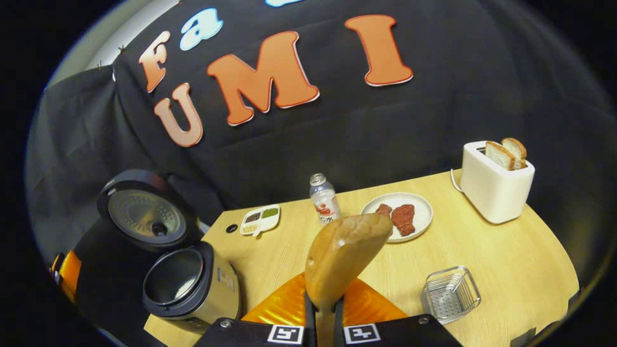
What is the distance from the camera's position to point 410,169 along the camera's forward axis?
2.182ft

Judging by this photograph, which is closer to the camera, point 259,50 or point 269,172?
point 259,50

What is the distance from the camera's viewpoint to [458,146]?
0.577m

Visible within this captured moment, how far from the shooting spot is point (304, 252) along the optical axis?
496mm

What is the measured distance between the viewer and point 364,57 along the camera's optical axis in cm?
50.6

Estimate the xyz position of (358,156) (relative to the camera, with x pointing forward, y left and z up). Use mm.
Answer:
(681, -172, 69)

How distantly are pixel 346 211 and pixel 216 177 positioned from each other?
59.3 cm

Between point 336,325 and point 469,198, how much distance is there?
0.563 meters

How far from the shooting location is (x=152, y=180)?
293 mm

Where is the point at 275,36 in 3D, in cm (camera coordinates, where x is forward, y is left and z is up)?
(50.3, 11.3, 49.9)

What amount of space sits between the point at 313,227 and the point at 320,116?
39.6cm

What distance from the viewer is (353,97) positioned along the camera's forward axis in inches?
22.97

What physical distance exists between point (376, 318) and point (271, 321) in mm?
51

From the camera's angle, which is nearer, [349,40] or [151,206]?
[151,206]

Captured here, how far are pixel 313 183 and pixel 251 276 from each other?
0.326m

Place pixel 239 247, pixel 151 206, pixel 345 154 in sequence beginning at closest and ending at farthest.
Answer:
pixel 151 206, pixel 239 247, pixel 345 154

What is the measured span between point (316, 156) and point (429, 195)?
408 millimetres

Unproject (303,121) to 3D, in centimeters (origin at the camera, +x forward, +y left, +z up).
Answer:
(65.5, 1.9, 19.4)

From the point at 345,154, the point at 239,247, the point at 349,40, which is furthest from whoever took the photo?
the point at 345,154

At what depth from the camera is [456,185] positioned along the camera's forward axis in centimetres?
51.4

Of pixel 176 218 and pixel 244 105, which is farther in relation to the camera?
pixel 244 105

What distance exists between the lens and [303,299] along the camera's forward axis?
0.304ft

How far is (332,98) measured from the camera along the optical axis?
597 millimetres
